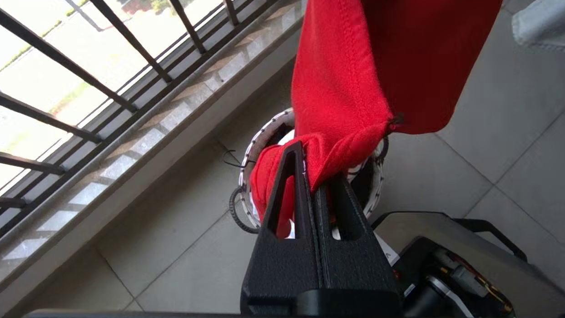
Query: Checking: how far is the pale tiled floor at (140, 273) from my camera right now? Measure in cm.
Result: 111.6
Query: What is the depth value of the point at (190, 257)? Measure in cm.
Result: 111.8
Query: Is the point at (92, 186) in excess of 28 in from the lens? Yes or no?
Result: Yes.
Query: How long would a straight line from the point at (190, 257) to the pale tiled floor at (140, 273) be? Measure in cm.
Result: 20.3
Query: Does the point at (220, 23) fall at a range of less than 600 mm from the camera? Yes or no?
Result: No.
